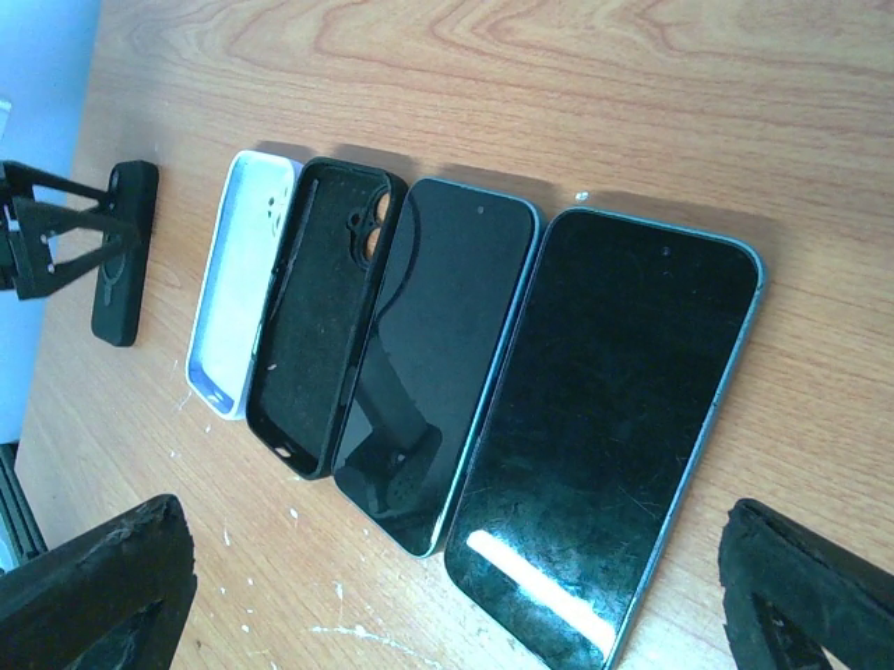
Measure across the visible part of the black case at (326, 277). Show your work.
Actual span ≈ 15.3 cm
Endpoints: (279, 456), (356, 165)
Span in the image = √((356 - 279)² + (456 - 165)²) = 301 px
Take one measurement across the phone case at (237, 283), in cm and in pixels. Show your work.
Actual span ≈ 15.3 cm
Endpoints: (209, 405), (267, 153)
Span in the image = √((267 - 209)² + (405 - 153)²) = 259 px
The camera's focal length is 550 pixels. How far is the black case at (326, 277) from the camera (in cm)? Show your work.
Distance = focal length × actual span / span in the image = 550 × 15.3 / 301 = 28.0 cm
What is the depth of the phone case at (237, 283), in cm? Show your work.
Distance = focal length × actual span / span in the image = 550 × 15.3 / 259 = 32.5 cm
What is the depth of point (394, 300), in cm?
23.4
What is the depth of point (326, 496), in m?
0.27
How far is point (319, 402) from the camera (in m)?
0.27
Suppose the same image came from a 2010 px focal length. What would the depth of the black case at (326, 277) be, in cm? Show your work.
Distance = focal length × actual span / span in the image = 2010 × 15.3 / 301 = 102.2 cm
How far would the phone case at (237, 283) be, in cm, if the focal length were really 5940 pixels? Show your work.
Distance = focal length × actual span / span in the image = 5940 × 15.3 / 259 = 350.9 cm
